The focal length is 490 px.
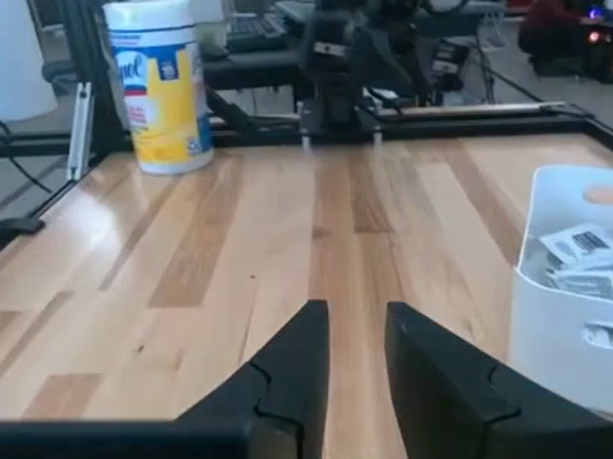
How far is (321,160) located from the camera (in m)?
0.68

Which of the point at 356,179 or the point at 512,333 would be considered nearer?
the point at 512,333

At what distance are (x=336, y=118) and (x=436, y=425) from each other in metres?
0.68

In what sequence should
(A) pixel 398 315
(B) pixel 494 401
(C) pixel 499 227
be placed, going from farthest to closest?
(C) pixel 499 227
(A) pixel 398 315
(B) pixel 494 401

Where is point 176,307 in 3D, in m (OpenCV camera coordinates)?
(-0.102, 0.062, 0.389)

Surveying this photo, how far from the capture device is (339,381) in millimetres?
311

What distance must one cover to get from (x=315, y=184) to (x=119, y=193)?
0.24m

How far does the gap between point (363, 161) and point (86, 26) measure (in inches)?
16.25

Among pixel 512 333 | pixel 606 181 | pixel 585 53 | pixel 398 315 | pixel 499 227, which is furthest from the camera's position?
pixel 585 53

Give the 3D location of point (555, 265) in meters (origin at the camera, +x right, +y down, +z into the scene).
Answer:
(0.190, 0.028, 0.369)

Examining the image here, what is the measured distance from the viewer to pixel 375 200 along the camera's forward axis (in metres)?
0.56

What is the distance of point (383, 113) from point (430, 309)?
0.48 meters

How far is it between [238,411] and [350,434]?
0.23m

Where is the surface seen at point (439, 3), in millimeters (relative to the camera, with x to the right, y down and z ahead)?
(148, -252, 545)

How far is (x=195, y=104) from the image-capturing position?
60.1 centimetres

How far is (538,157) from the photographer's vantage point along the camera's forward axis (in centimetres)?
66.1

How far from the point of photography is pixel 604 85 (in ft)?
11.86

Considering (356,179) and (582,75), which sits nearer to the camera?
(356,179)

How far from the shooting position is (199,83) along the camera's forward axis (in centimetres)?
59.7

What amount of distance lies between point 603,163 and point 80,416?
2.143ft

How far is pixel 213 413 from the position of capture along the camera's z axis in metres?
0.06

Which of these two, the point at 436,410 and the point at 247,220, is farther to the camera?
the point at 247,220

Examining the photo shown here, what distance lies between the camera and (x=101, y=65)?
68.6 centimetres
